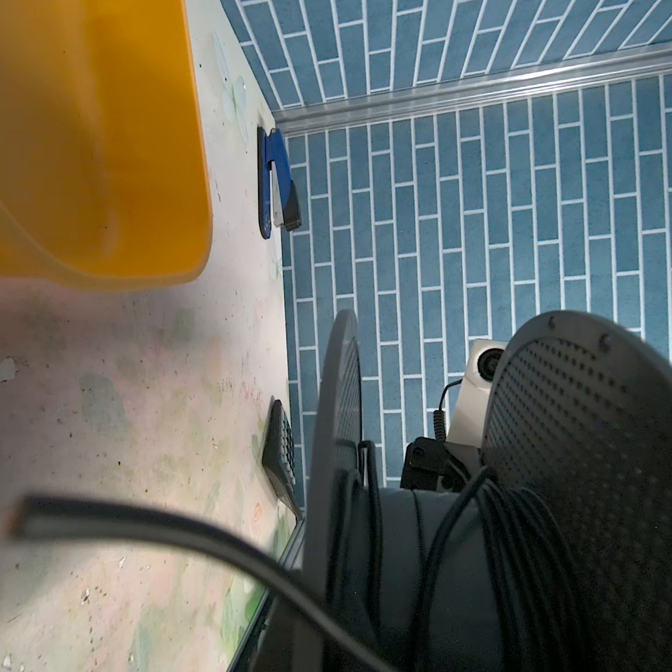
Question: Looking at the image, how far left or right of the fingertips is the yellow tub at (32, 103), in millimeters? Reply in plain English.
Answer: Measured sideways from the fingers, the position of the yellow tub is 141 mm left.

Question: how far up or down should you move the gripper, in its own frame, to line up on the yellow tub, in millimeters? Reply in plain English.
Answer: In tool coordinates, the vertical delta from the gripper's pointing axis to the yellow tub is 114 mm up.

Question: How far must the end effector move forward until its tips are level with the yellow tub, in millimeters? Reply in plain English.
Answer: For the fingertips to be even with the yellow tub, the arm must advance 170 mm.

